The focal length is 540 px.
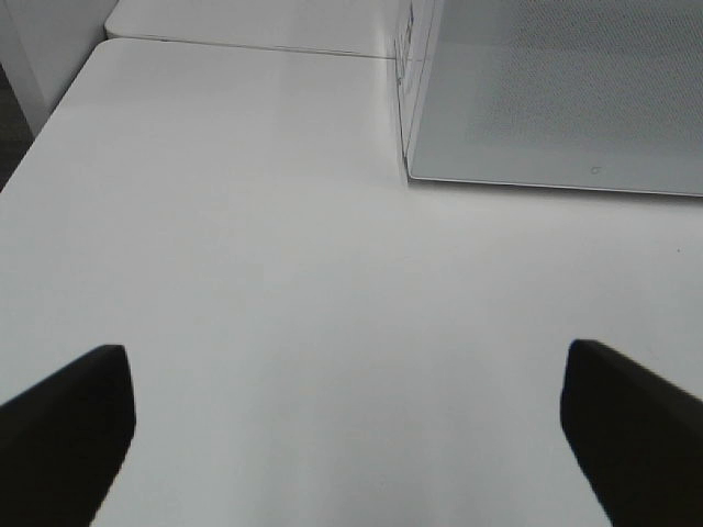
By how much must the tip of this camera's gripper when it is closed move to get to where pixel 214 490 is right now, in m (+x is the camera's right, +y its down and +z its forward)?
(-0.077, 0.113, 0.194)

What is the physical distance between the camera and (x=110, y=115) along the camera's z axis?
0.566 m

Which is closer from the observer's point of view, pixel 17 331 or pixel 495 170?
pixel 17 331

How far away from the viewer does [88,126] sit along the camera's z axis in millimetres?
550

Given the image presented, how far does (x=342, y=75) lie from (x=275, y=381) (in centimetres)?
41.2

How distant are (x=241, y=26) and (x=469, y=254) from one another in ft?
1.515

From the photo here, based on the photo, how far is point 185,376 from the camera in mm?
365

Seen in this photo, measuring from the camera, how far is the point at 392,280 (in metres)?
0.436

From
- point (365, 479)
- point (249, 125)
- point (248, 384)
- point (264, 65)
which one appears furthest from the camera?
point (264, 65)

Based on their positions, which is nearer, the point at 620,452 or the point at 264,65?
the point at 620,452

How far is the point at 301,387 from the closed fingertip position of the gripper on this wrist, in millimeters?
255

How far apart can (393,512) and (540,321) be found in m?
0.186

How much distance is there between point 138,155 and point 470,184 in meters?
0.321

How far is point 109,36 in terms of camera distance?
690 mm

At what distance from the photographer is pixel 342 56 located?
2.246 feet

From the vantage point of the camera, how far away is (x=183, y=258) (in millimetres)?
437

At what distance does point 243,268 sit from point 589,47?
0.317 meters

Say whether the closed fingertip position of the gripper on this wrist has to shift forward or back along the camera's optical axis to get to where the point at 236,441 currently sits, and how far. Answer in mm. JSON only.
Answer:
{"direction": "forward", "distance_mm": 215}

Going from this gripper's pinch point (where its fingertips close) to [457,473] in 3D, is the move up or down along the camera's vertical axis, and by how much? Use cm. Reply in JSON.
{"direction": "down", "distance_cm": 11.1}

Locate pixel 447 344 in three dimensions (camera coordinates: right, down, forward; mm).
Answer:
(72, 76, 397)

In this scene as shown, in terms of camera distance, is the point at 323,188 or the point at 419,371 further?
the point at 323,188

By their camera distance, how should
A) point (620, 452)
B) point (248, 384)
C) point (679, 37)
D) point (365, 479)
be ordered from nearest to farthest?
point (620, 452) < point (365, 479) < point (248, 384) < point (679, 37)

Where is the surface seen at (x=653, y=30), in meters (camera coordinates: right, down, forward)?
(0.226, -0.156, 0.407)

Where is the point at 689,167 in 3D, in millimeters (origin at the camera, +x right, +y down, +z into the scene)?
(311, -66, 501)

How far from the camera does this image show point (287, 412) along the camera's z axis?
1.154 ft

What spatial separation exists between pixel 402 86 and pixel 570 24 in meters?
0.209

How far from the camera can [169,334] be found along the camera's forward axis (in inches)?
15.21
